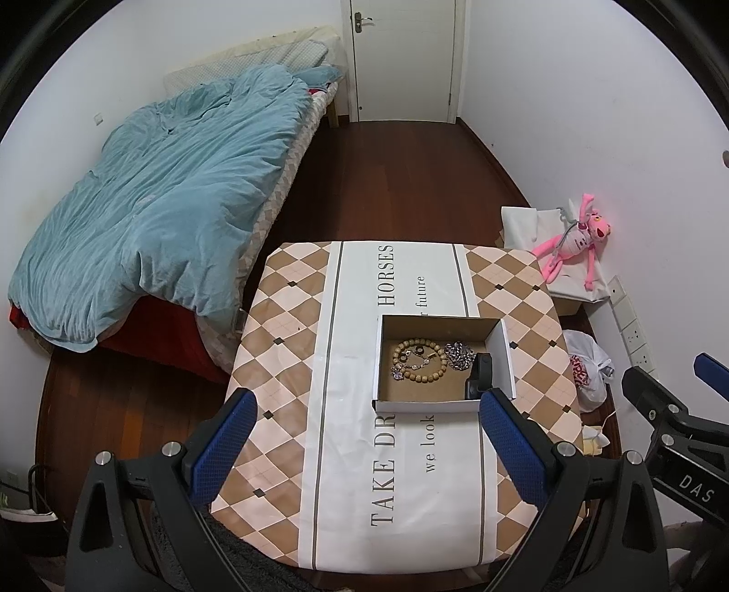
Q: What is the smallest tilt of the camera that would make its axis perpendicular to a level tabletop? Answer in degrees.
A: 36
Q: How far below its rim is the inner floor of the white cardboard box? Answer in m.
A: 0.069
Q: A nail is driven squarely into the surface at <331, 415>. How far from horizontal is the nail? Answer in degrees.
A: 90
